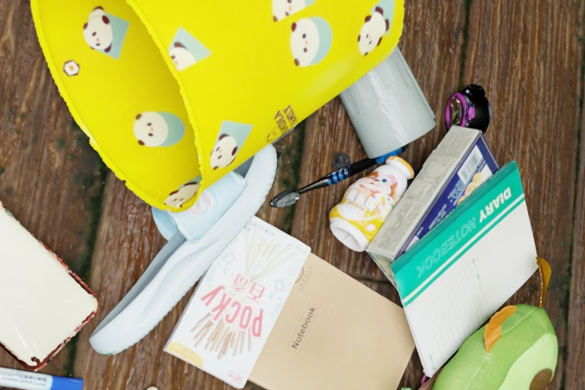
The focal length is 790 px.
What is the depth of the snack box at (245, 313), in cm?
78.8
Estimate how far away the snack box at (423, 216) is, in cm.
88.3
